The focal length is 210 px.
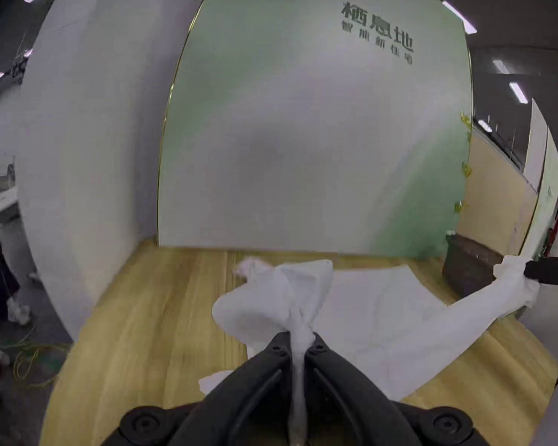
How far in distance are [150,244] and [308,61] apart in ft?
2.312

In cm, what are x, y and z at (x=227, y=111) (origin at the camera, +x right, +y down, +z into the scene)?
(-14.6, -31.0, 54.2)

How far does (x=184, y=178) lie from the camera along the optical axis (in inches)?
21.25

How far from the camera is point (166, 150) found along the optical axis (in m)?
0.499

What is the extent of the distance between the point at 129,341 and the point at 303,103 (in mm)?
692

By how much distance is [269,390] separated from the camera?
6.3cm

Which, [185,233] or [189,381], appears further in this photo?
[185,233]

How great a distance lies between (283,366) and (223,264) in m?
0.465

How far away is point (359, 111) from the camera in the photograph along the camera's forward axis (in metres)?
0.613

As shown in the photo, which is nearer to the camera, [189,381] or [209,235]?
[189,381]

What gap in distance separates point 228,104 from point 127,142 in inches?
11.06

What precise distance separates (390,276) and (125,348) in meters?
0.681

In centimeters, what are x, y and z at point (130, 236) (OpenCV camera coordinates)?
(-39.4, 2.4, 48.6)

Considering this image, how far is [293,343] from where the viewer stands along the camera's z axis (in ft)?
0.304

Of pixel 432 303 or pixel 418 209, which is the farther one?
pixel 418 209

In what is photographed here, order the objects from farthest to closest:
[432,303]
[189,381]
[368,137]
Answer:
[368,137], [432,303], [189,381]

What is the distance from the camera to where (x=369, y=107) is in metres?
0.616

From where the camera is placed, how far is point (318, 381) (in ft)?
0.218

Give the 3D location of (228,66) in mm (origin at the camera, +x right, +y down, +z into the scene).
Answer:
(-150, -447, 505)

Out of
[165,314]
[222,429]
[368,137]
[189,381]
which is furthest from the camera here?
[368,137]

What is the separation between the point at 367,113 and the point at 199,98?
513 millimetres

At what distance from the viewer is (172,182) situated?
526 mm

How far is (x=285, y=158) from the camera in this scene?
0.608 meters
